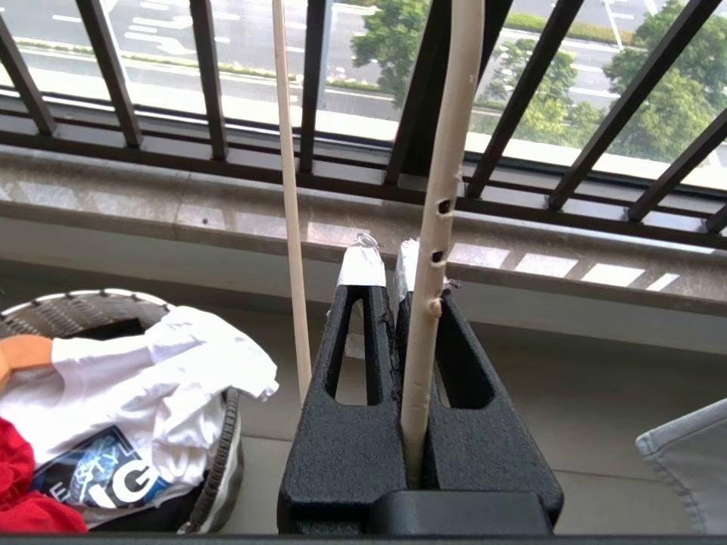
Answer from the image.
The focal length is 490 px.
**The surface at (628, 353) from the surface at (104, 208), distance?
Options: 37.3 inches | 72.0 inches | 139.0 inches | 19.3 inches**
37.3 inches

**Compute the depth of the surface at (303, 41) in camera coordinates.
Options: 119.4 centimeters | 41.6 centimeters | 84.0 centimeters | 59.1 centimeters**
59.1 centimeters

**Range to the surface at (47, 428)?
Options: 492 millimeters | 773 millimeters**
492 millimeters

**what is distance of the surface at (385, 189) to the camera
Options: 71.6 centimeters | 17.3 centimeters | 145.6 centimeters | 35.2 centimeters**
71.6 centimeters

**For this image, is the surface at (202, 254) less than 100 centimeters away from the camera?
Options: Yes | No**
Yes

